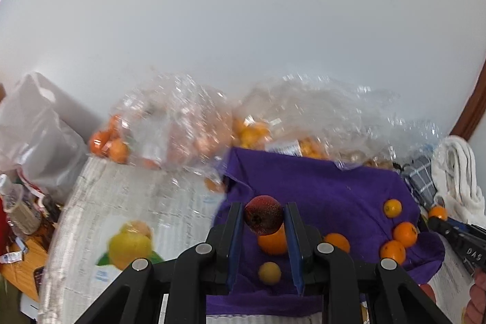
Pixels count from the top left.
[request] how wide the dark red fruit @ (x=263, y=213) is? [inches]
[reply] 0.9
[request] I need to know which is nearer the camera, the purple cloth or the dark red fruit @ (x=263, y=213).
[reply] dark red fruit
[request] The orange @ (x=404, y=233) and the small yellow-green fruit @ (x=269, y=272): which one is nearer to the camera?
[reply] small yellow-green fruit
